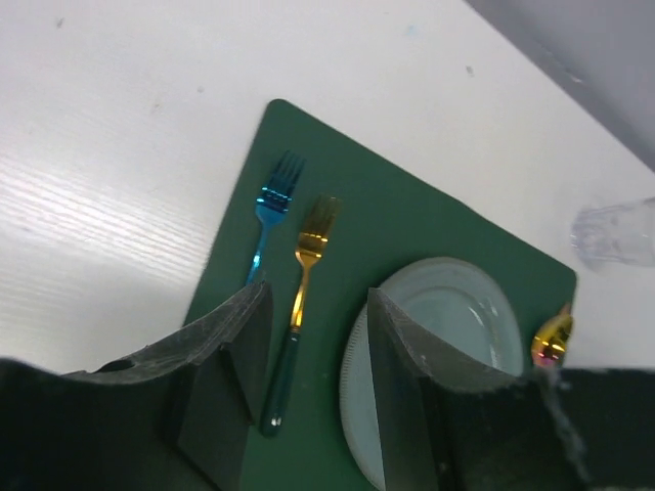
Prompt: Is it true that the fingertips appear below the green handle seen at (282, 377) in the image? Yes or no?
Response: No.

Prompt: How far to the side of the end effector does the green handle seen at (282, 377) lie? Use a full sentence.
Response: The arm's lateral step to align the jaws with the green handle seen at (282, 377) is 0.034 m to the left.

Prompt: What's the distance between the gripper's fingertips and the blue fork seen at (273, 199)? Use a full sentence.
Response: The Euclidean distance from the gripper fingertips to the blue fork seen at (273, 199) is 0.177 m.

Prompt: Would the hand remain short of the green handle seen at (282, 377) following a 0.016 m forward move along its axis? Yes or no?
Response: Yes

